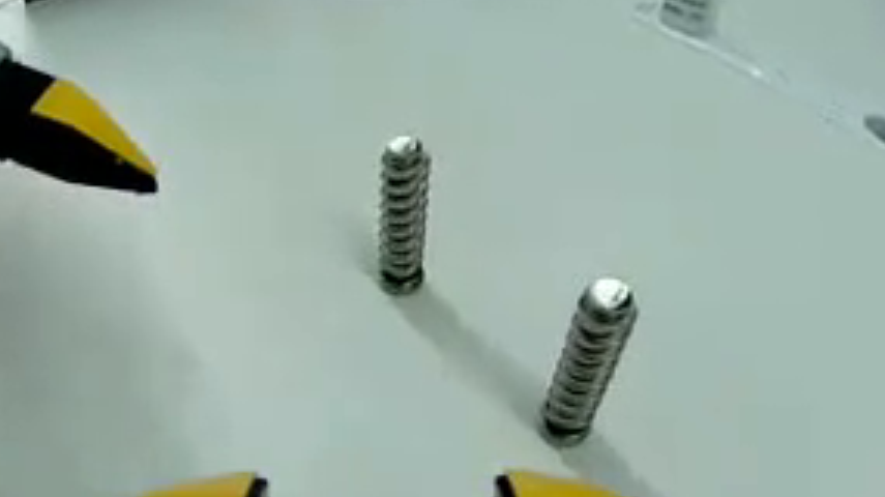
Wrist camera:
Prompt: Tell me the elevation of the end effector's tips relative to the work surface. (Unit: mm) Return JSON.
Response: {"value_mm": 45}

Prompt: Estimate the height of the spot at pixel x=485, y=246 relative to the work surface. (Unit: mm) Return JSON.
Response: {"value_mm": 0}

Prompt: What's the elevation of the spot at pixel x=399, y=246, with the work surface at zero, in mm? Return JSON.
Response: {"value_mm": 19}

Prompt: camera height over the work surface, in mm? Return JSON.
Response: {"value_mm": 168}

